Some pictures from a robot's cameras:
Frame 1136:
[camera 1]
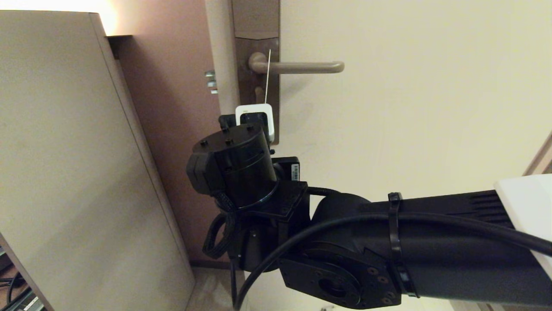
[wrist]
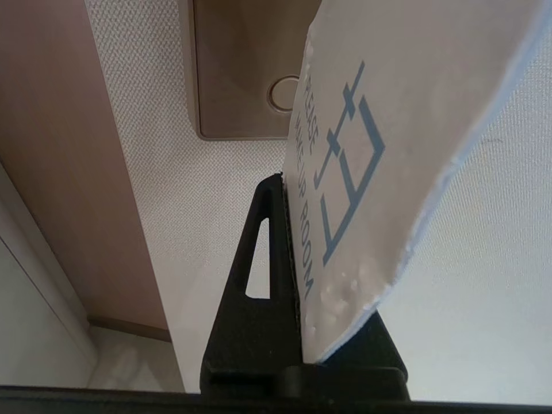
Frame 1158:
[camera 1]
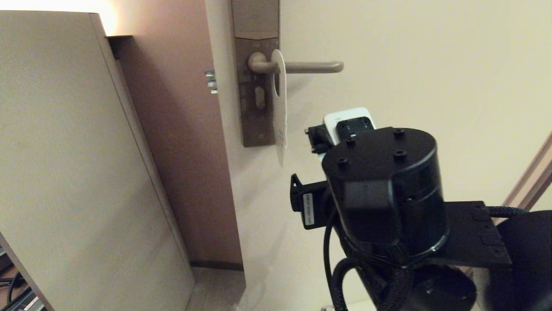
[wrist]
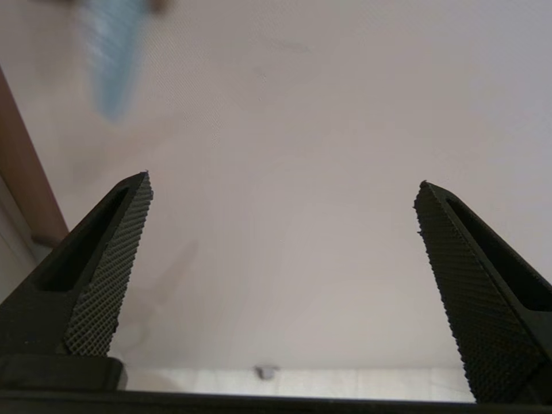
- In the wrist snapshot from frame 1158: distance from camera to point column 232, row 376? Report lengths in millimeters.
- 807 mm.
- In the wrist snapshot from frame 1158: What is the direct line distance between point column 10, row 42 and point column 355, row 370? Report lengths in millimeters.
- 884 mm.
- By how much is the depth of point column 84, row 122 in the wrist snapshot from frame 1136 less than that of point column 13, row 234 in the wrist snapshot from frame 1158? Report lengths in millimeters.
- 270 mm.
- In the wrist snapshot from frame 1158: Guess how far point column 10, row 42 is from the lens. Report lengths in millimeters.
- 205 mm.
